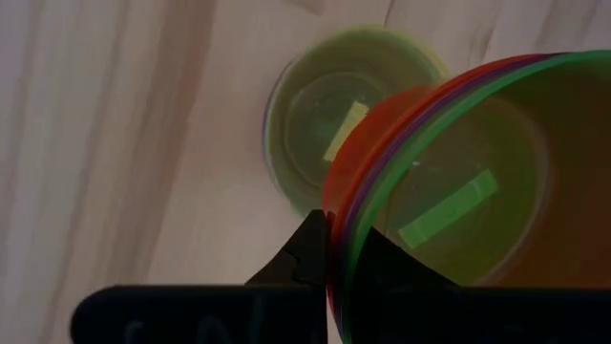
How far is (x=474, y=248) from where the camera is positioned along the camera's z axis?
14.0 cm

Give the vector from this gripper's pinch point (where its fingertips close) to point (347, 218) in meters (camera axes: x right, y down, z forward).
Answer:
(0.000, -0.008, -0.029)

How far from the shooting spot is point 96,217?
20.4 centimetres

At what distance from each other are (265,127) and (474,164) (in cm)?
14.0

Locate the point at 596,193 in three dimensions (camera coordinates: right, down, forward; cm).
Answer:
(11.4, 0.7, 12.1)

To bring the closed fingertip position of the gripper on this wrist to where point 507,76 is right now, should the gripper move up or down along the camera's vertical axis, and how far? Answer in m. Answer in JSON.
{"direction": "up", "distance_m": 0.044}

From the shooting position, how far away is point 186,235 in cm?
22.2

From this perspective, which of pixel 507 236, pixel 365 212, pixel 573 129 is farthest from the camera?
pixel 507 236

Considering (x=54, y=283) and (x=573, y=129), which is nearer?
(x=573, y=129)

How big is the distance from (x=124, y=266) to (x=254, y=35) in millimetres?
183

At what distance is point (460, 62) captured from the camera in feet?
0.855

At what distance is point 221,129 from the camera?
0.709 ft

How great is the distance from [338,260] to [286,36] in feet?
0.598

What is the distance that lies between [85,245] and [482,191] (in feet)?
0.787

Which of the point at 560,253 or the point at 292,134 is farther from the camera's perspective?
the point at 292,134

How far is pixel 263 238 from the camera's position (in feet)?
0.785

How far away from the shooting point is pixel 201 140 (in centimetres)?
21.4

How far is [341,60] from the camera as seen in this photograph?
22.8 cm

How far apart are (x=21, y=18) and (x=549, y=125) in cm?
27.3

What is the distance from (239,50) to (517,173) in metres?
0.179

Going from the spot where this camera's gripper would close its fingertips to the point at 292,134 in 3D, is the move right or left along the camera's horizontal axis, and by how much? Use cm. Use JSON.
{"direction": "left", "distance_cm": 2.1}

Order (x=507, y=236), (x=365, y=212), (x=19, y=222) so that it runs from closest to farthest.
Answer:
(x=365, y=212) → (x=507, y=236) → (x=19, y=222)

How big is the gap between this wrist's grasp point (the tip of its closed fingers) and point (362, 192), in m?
0.034

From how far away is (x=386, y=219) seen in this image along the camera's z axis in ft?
0.442

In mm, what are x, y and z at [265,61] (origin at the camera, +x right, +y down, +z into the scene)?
(-29, -79, 216)

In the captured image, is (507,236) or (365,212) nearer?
(365,212)

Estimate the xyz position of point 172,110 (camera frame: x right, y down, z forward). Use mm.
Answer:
(-90, -43, 205)
